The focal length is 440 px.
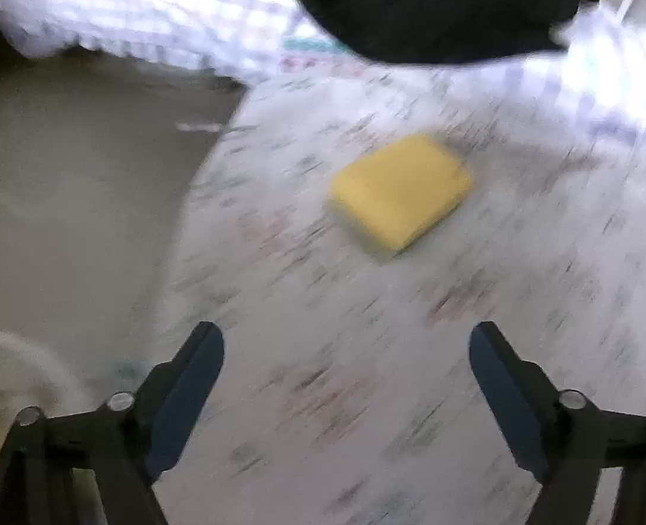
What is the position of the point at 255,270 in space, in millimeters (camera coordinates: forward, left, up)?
(233, 43, -5)

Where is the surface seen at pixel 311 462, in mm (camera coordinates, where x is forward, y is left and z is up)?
(175, 8, -106)

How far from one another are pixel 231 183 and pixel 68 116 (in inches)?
30.34

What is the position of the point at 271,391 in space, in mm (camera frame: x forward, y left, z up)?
(194, 29, -71)

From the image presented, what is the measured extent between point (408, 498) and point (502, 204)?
0.785 ft

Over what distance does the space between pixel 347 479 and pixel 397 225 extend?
6.01 inches

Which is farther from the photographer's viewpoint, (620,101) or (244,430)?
(620,101)

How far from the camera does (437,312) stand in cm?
22.9

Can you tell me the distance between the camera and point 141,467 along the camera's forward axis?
0.185 feet

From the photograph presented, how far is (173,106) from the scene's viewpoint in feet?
2.503

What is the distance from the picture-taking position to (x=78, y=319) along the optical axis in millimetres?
491

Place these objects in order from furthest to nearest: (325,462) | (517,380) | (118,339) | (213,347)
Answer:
(118,339) > (325,462) > (213,347) > (517,380)

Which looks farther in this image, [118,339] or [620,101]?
[118,339]

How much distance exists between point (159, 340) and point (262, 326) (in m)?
0.065

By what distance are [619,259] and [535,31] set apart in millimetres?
236

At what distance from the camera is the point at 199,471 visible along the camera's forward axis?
6.57 inches

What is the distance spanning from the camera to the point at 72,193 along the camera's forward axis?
0.601m

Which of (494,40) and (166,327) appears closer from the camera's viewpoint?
(166,327)

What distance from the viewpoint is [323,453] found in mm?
178

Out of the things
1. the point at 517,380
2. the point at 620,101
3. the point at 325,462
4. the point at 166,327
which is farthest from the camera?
the point at 620,101

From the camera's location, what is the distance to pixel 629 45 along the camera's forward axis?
0.858ft

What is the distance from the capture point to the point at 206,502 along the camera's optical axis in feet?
0.518

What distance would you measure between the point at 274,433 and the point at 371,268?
0.120m
